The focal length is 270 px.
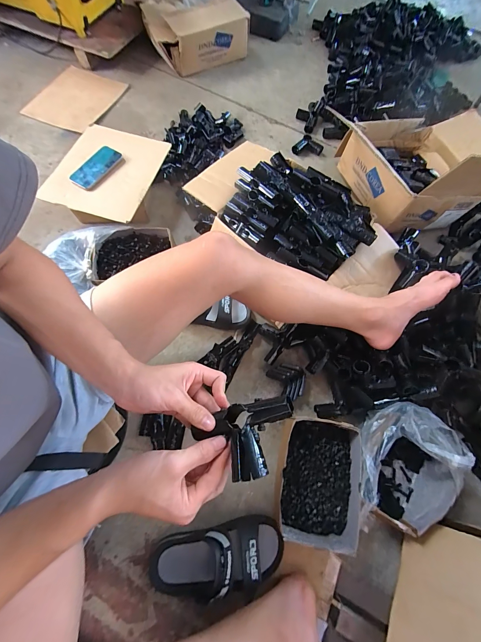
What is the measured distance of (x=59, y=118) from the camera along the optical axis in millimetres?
949

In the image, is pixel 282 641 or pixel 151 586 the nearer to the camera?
pixel 282 641

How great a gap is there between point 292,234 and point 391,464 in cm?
58.2

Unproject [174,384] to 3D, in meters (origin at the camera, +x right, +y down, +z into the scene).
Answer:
(-0.080, 0.073, 0.345)

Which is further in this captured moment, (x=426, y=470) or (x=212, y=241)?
(x=426, y=470)

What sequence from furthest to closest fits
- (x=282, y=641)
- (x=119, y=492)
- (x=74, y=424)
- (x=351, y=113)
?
1. (x=351, y=113)
2. (x=282, y=641)
3. (x=74, y=424)
4. (x=119, y=492)

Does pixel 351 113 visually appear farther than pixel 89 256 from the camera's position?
Yes

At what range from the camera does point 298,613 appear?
519mm

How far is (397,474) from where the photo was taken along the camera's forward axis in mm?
634

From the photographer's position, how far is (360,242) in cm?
63.9

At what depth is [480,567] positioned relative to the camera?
0.491 meters

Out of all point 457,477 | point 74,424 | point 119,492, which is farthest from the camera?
point 457,477

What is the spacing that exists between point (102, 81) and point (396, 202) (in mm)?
1191

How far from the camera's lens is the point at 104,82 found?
1005 mm

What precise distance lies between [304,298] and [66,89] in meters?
1.257

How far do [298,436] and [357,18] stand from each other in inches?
67.44

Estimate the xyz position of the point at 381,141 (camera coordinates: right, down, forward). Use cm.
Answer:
(48.2, -62.1, 86.4)

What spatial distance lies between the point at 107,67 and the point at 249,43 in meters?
0.601

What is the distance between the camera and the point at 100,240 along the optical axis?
67.7 cm

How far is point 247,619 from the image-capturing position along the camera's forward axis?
486 millimetres

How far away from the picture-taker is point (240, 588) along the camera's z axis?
1.813 ft

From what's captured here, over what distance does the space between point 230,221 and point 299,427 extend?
0.506 metres

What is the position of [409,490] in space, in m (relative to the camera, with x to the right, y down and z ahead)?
(0.378, 0.367, 0.629)
